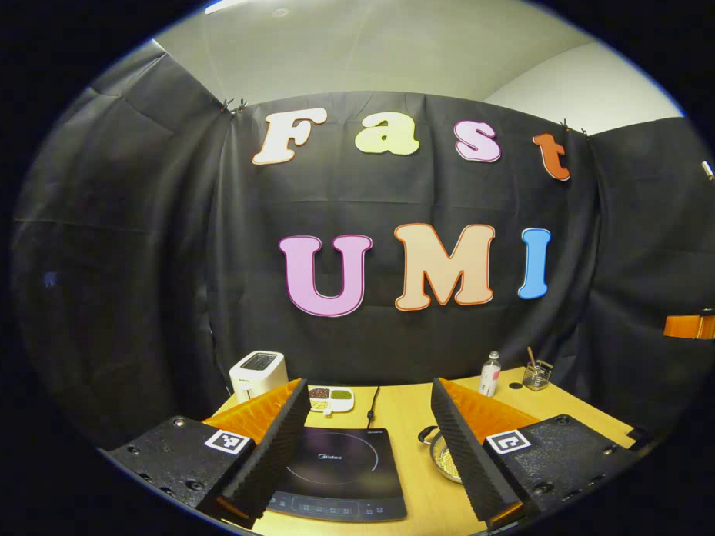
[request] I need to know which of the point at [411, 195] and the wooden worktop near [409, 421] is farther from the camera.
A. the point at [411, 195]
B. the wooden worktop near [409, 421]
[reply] A.
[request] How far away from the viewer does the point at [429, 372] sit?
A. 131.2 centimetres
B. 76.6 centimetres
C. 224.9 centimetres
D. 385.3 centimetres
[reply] B.
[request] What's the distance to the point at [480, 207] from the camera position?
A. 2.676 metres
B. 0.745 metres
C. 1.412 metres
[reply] B.
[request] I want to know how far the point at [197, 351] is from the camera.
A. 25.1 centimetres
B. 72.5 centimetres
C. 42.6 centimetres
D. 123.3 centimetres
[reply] B.
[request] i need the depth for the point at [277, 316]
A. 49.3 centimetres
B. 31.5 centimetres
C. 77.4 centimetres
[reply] C.
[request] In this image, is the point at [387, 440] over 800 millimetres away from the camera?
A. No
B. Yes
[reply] A.
